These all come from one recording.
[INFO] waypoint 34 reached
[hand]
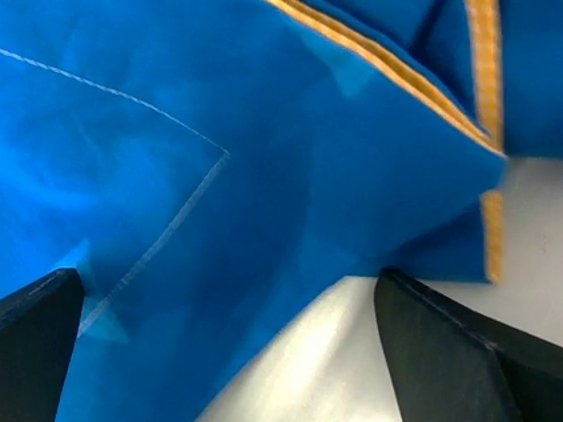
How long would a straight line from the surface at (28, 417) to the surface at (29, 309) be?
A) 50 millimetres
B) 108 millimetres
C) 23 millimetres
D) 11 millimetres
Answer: C)
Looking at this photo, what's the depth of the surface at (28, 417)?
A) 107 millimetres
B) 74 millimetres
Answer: A)
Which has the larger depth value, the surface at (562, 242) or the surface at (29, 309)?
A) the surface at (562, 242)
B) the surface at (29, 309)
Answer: A)
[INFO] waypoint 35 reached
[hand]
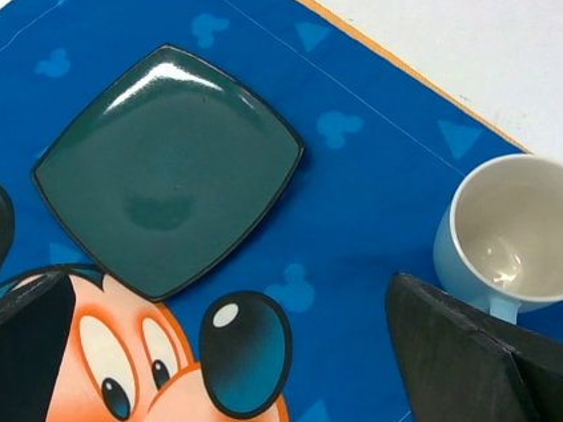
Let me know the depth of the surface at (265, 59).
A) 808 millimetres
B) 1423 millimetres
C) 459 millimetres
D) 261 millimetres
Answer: C)
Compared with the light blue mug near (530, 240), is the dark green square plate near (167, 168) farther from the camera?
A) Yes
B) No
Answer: A)
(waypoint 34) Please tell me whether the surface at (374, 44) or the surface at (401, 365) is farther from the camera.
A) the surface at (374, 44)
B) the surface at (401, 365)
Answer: B)
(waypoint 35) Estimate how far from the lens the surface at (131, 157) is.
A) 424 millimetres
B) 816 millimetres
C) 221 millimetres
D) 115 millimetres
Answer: A)
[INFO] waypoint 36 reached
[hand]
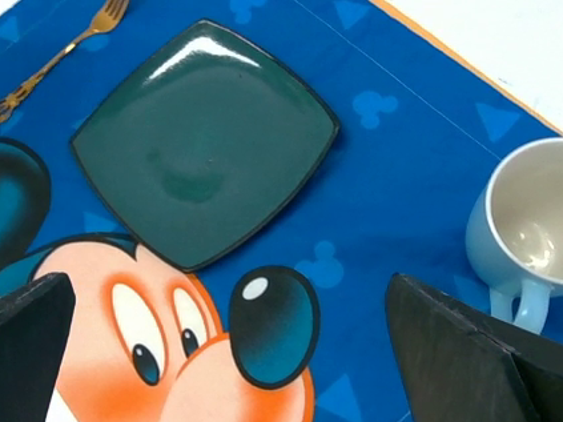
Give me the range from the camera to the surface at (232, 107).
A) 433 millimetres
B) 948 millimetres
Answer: A)
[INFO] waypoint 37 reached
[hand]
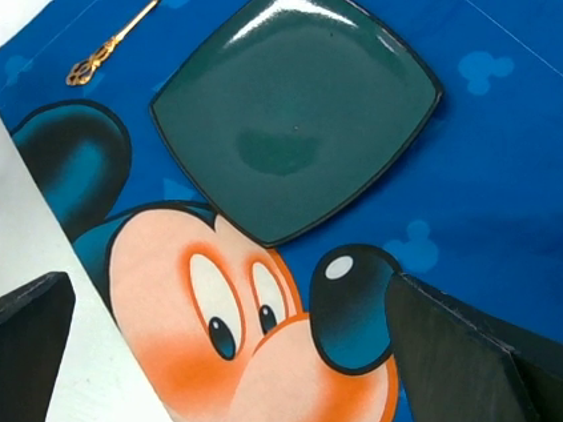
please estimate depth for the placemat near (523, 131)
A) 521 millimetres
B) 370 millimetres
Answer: B)
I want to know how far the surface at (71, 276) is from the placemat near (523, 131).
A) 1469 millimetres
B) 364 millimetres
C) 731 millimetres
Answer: B)
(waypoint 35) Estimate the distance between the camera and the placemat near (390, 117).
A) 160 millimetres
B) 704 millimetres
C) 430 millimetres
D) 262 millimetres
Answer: C)
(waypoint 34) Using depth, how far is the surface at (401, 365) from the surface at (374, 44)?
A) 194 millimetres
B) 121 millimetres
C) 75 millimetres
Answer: C)
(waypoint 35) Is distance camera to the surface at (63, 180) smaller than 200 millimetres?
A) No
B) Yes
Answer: A)
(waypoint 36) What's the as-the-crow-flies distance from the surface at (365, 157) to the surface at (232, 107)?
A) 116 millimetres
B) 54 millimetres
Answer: A)
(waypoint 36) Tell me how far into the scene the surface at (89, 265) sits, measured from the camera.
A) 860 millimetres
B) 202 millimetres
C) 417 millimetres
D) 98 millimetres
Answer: C)
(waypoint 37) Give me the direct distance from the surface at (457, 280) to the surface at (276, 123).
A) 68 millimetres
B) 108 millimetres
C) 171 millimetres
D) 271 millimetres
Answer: C)
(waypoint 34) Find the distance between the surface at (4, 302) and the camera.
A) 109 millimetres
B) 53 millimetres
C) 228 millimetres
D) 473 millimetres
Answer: A)
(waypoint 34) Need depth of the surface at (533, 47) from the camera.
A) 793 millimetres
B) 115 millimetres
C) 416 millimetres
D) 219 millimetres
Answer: B)
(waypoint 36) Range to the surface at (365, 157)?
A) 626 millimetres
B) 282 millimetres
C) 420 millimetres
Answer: C)
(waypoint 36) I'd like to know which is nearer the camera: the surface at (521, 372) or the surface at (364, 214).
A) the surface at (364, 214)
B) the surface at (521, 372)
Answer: B)
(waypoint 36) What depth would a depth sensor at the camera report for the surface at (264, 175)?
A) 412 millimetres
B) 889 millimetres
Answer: A)
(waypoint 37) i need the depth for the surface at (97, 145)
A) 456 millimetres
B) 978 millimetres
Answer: A)
